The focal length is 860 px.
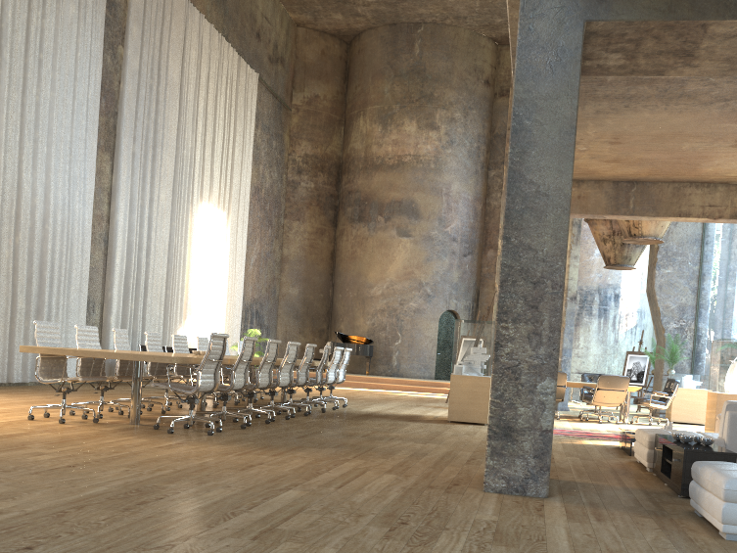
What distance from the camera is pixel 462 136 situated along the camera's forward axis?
28375 millimetres

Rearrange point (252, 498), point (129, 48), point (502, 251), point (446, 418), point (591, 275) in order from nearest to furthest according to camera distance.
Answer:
point (252, 498) < point (502, 251) < point (446, 418) < point (129, 48) < point (591, 275)

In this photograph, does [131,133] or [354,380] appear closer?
[131,133]

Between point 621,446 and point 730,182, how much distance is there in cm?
498

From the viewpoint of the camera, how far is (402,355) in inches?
1078

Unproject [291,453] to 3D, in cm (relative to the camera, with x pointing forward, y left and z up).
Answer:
(735, 67, -154)

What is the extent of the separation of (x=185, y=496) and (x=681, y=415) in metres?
14.4

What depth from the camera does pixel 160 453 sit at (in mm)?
6715

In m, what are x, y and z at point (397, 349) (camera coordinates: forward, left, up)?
(27.40, -0.94, -2.35)

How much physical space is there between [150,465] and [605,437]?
7.69 metres

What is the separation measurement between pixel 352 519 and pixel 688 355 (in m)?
16.3

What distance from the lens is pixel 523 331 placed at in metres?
5.96

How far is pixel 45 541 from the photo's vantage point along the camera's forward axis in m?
3.53

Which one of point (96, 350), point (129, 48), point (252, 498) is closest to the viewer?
point (252, 498)

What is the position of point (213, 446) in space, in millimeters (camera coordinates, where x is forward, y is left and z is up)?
(7448, 1365, -1497)

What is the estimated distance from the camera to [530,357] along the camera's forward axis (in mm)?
5935

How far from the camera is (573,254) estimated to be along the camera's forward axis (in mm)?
19513

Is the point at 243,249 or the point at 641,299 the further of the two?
the point at 641,299

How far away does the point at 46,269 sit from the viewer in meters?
14.6

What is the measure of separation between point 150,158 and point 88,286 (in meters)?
3.42

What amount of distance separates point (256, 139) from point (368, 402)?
11.6 metres

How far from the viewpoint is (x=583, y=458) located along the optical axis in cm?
873

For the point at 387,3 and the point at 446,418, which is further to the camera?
the point at 387,3
